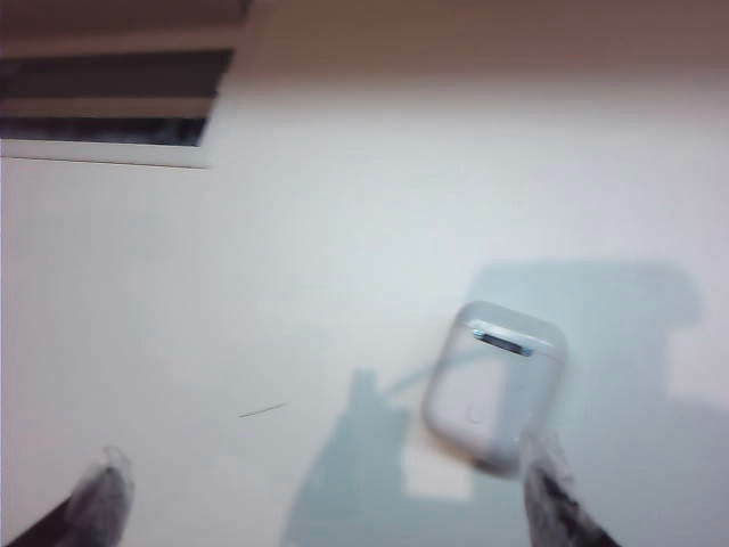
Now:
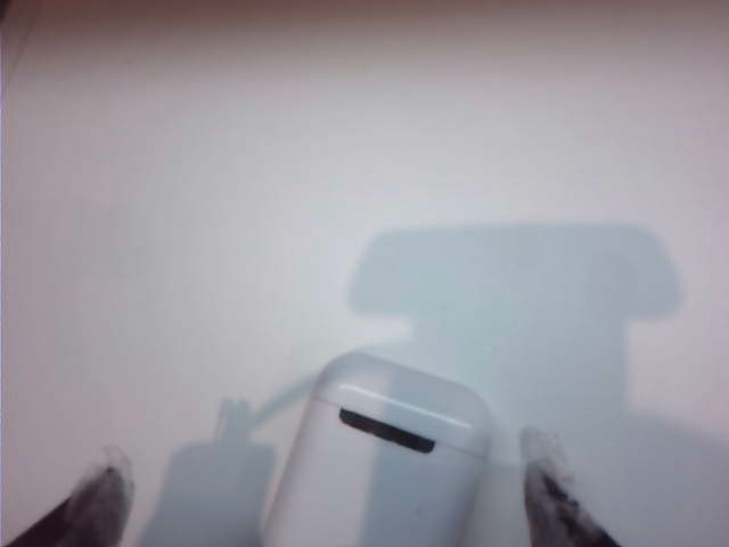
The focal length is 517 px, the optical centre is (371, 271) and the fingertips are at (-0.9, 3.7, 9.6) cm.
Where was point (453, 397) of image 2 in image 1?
[544, 329]
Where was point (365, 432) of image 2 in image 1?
[489, 344]
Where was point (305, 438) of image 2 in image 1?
[451, 345]
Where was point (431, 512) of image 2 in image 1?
[529, 388]
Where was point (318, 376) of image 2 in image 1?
[457, 314]
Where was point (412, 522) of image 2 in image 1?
[517, 393]
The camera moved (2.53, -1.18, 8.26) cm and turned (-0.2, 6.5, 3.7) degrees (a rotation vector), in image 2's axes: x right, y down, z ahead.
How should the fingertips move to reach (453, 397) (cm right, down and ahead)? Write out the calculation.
Match in image 1: (544, 329)
Lens distortion: small
With the camera's turn undone = (544, 329) rotated by (0.2, -6.5, -3.7) degrees = (484, 316)
Parallax in y = 316 - 397 = -81 px
Pixels from centre = 316 - 271 = 45 px
Depth = (focal length * move down - pixels from centre * move ahead) / parallax = (517 * (-1.18) - 45 * 8.26) / (-81) = (-610.06 - 371.7) / (-81) = -981.76 / (-81) = 12.1 cm
Right of the camera = (x - centre x) * depth / focal length = (453 - 371) * 12.1 / 517 = 1.9 cm
Down from the camera = (y - centre y) * depth / focal length = (397 - 271) * 12.1 / 517 = 2.9 cm
Offset = (right, down, depth) - fingertips = (1.9, 2.9, 12.1) - (-0.9, 3.7, 9.6) = (2.8, -0.8, 2.5) cm
Is that point where the fingertips would close? no
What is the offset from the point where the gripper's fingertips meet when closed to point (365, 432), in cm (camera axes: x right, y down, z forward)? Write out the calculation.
Match in image 1: (489, 344)
Lens distortion: small
With the camera's turn undone = (489, 344) rotated by (0.2, -6.5, -3.7) degrees = (433, 335)
Parallax in y = 335 - 432 = -97 px
Pixels from centre = 335 - 271 = 64 px
Depth = (focal length * move down - pixels from centre * move ahead) / parallax = (517 * (-1.18) - 64 * 8.26) / (-97) = (-610.06 - 528.64) / (-97) = -1138.7 / (-97) = 11.7 cm
Right of the camera = (x - centre x) * depth / focal length = (365 - 371) * 11.7 / 517 = -0.1 cm
Down from the camera = (y - centre y) * depth / focal length = (432 - 271) * 11.7 / 517 = 3.6 cm
Offset = (right, down, depth) - fingertips = (-0.1, 3.6, 11.7) - (-0.9, 3.7, 9.6) = (0.8, -0.1, 2.1) cm
Is that point where the fingertips would close? no
